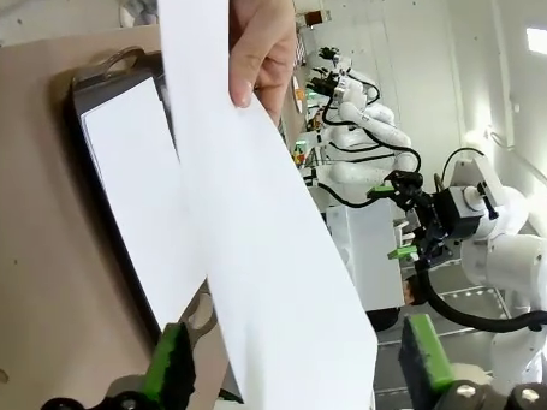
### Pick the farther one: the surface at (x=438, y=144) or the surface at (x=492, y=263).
the surface at (x=438, y=144)

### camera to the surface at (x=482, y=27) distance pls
3.5 m

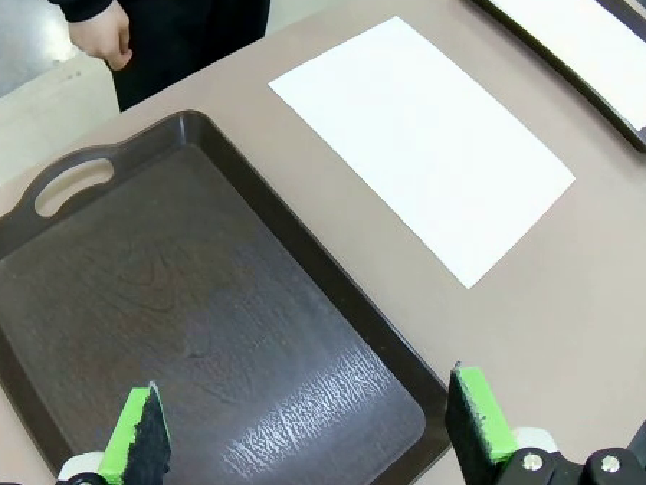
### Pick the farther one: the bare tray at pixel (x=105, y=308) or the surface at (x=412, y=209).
the surface at (x=412, y=209)

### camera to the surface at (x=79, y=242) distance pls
0.4 m

